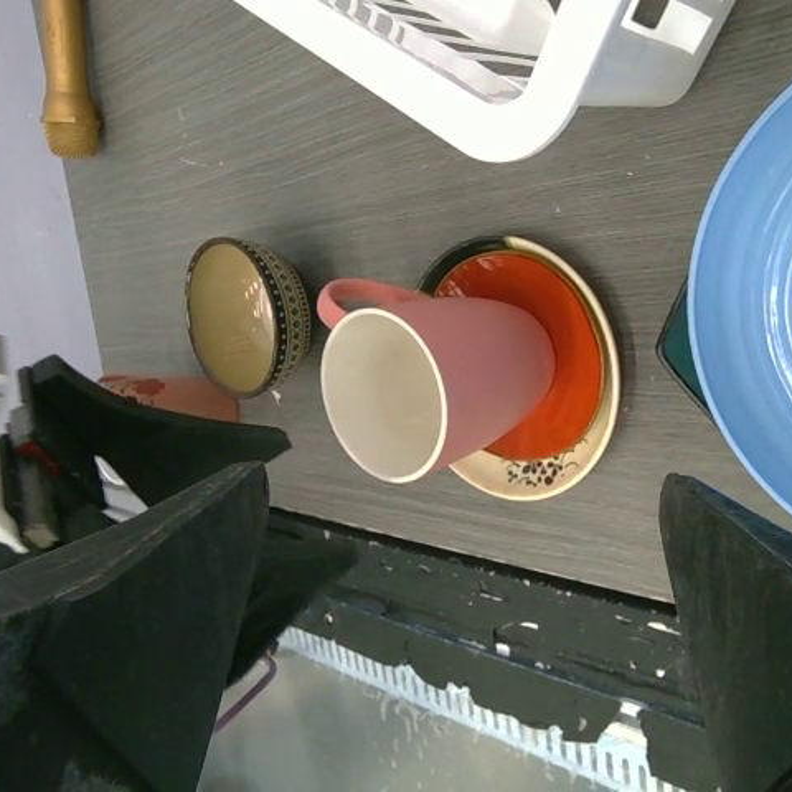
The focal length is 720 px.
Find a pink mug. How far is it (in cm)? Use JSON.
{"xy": [436, 362], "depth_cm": 30.0}
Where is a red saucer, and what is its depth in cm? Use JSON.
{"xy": [510, 276], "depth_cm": 38.6}
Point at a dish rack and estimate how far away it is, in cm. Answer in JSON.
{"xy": [490, 66], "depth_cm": 27.0}
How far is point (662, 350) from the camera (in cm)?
33.3
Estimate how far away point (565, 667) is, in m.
0.445
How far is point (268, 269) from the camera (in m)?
0.466
